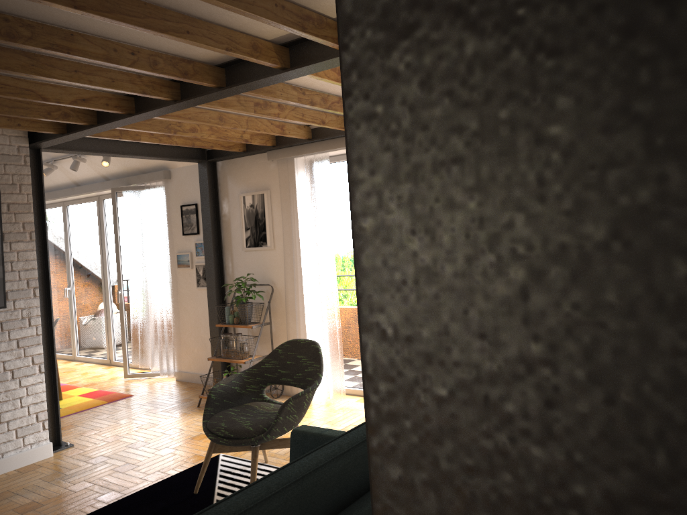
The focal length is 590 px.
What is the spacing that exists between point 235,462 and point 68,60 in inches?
108

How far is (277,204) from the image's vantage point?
5724 millimetres

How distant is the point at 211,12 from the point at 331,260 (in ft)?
10.2

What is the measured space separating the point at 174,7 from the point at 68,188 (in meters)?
6.16

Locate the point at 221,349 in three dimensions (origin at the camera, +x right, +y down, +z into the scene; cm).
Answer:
(-126, 121, 611)

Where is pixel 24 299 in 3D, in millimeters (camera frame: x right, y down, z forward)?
(-2358, 497, 4394)

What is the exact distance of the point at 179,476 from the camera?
390cm

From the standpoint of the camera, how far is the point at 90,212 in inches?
317

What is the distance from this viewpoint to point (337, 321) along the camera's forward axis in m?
5.29

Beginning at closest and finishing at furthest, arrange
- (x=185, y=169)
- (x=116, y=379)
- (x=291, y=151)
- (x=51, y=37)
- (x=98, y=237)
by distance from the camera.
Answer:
(x=51, y=37)
(x=291, y=151)
(x=185, y=169)
(x=116, y=379)
(x=98, y=237)

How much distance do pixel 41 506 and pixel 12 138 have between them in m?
2.56

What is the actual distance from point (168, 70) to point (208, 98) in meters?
0.43

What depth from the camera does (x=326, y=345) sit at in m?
5.30

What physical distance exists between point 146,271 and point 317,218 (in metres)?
2.57

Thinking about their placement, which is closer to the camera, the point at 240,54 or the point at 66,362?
the point at 240,54

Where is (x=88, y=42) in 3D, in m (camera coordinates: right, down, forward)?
(-1.14, -0.85, 2.67)

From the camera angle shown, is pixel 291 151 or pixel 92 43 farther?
pixel 291 151

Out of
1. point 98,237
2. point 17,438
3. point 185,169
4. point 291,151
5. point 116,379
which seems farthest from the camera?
point 98,237

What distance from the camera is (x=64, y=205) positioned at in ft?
27.4

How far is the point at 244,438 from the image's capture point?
336 cm

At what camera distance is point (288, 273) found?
18.4ft

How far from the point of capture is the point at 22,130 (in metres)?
4.08

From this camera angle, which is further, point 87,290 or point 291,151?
point 87,290
